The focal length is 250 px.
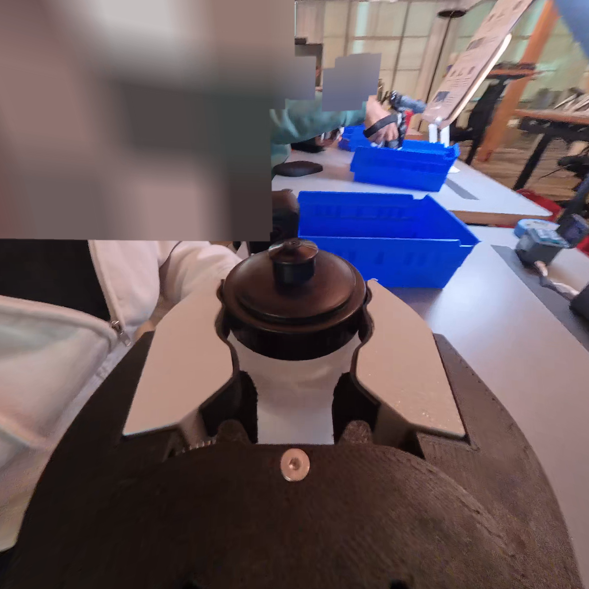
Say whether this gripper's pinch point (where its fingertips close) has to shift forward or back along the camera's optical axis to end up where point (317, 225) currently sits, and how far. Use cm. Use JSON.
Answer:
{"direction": "forward", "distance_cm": 41.7}

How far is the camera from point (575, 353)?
1.117 ft

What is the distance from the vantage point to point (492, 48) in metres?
0.73

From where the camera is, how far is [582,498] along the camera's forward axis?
0.22 m

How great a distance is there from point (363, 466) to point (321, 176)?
3.040 ft

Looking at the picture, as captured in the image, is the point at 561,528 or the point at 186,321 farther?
the point at 561,528

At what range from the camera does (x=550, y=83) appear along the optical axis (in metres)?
3.86

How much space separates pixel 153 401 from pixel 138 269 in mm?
267

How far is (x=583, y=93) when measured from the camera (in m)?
2.01

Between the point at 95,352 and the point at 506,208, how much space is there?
904mm

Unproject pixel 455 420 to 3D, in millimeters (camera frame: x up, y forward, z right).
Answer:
(-32, 63, 41)

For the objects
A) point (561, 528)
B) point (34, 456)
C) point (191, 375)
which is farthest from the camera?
point (34, 456)

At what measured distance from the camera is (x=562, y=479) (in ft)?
0.75

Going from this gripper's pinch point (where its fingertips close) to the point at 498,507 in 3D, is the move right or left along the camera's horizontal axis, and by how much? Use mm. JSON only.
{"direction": "right", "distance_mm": 41}

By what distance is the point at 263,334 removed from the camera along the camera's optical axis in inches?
3.77

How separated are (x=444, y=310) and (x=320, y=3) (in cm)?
724.4

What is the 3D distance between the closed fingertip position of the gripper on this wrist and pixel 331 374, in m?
0.20

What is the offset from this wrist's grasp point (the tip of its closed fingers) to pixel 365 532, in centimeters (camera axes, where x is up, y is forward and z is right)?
(-4.8, -10.3, 1.4)

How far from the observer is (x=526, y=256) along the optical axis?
509mm

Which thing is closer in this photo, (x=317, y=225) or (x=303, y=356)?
(x=303, y=356)

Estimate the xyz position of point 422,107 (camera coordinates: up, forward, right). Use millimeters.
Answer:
(840, 1109, 573)

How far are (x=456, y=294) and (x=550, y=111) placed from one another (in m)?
2.77

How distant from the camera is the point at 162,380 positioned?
0.233 ft

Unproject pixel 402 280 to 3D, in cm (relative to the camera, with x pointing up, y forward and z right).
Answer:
(2.4, 43.5, 19.0)

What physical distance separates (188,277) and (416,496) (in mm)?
348

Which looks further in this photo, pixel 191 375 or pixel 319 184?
pixel 319 184

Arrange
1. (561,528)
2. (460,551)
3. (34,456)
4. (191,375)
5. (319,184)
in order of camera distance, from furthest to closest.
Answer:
(319,184) → (34,456) → (561,528) → (191,375) → (460,551)
